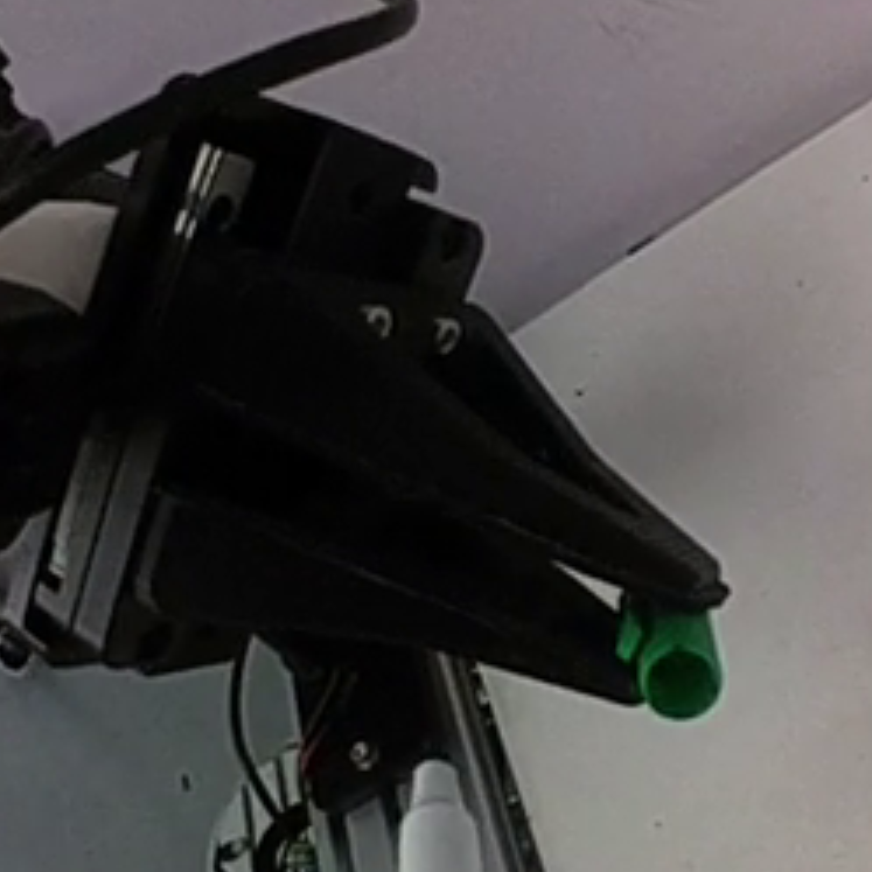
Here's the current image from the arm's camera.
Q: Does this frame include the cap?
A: yes
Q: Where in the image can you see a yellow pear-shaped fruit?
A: I don't see a yellow pear-shaped fruit.
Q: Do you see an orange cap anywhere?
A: no
